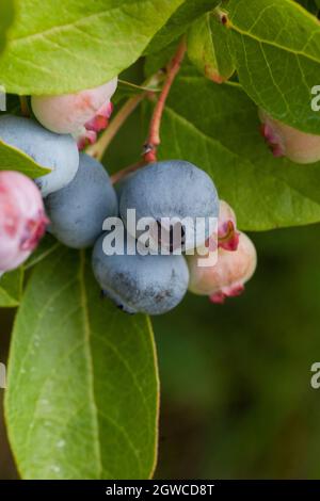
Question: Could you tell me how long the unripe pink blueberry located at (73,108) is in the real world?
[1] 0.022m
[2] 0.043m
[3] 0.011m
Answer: [3]

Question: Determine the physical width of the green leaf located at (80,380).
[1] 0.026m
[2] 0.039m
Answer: [1]

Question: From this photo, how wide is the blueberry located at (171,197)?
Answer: 0.014m

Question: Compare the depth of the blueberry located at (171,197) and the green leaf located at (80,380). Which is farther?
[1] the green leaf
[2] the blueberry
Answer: [1]

